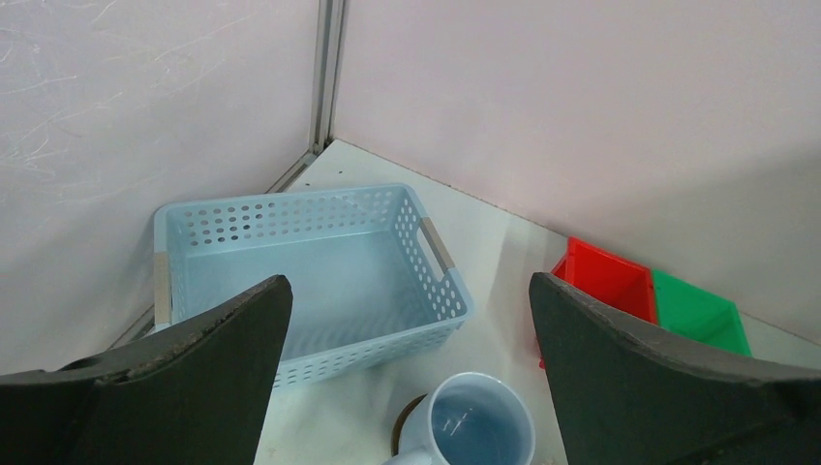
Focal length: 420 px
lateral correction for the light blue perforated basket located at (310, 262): left
